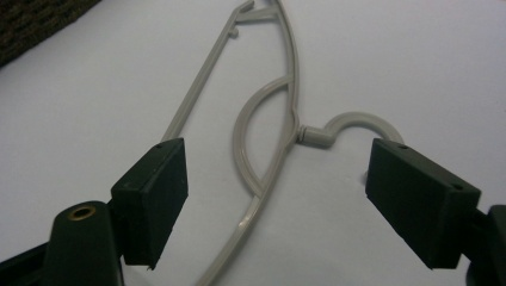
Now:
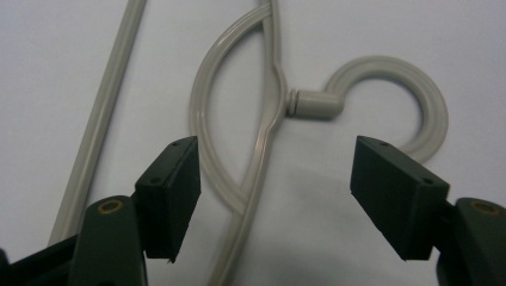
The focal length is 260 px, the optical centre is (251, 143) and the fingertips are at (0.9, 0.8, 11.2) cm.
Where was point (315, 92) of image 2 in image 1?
[318, 128]
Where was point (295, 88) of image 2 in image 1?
[304, 125]
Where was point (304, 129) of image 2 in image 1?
[308, 152]
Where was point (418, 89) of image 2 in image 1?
[387, 136]
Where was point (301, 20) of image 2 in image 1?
[313, 86]
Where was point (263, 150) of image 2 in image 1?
[279, 158]
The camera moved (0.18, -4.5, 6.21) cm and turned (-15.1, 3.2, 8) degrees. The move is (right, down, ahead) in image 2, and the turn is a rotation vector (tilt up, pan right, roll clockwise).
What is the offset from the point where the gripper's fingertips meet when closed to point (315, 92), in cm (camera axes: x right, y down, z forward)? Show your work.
In image 1: (318, 128)
Lens distortion: small
With the camera's turn undone = (318, 128) rotated by (15.1, -3.2, -8) degrees = (298, 49)
Shift in y = 49 − 92 = -43 px
Pixels from centre = 49 − 143 = -94 px
Depth = (focal length × move down − pixels from centre × move ahead) ÷ shift = (260 × (-4.5) − (-94) × 6.21) ÷ (-43) = (-1170 − (-583.74)) ÷ (-43) = -586.26 ÷ (-43) = 13.6 cm
Right of the camera = (x − centre x) × depth ÷ focal length = (315 − 251) × 13.6 ÷ 260 = 3.3 cm
Down from the camera = (y − centre y) × depth ÷ focal length = (92 − 143) × 13.6 ÷ 260 = -2.7 cm
Offset = (right, down, depth) − fingertips = (3.3, -2.7, 13.6) − (0.9, 0.8, 11.2) = (2.4, -3.5, 2.4) cm
Between the fingers? no
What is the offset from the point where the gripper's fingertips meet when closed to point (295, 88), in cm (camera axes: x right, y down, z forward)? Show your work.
In image 1: (304, 125)
Lens distortion: small
With the camera's turn undone = (304, 125) rotated by (15.1, -3.2, -8) degrees = (284, 47)
Shift in y = 47 − 88 = -41 px
Pixels from centre = 47 − 143 = -96 px
Depth = (focal length × move down − pixels from centre × move ahead) ÷ shift = (260 × (-4.5) − (-96) × 6.21) ÷ (-41) = (-1170 − (-596.16)) ÷ (-41) = -573.84 ÷ (-41) = 14.0 cm
Right of the camera = (x − centre x) × depth ÷ focal length = (295 − 251) × 14.0 ÷ 260 = 2.4 cm
Down from the camera = (y − centre y) × depth ÷ focal length = (88 − 143) × 14.0 ÷ 260 = -3.0 cm
Offset = (right, down, depth) − fingertips = (2.4, -3.0, 14.0) − (0.9, 0.8, 11.2) = (1.5, -3.8, 2.8) cm
Between the fingers? no
